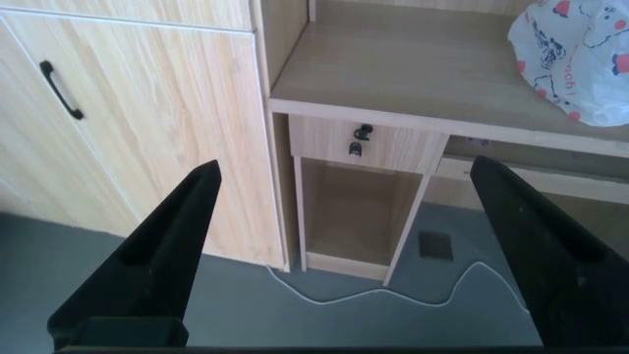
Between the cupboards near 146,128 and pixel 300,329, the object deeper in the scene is pixel 300,329.
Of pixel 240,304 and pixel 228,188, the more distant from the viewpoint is pixel 240,304.
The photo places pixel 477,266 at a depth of 108.4 cm.
